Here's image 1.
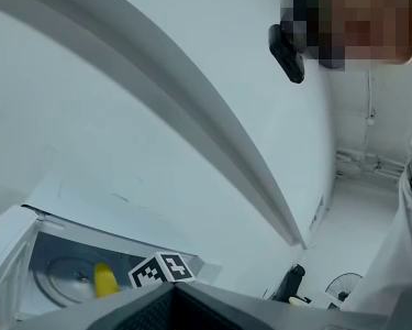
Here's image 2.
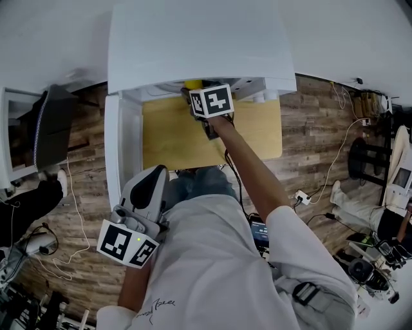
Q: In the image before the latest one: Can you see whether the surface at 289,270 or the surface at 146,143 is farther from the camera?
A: the surface at 289,270
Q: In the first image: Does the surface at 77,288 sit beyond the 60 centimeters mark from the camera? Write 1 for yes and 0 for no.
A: 0
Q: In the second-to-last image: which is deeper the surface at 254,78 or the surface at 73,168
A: the surface at 254,78
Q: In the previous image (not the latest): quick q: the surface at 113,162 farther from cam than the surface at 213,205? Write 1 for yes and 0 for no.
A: 0
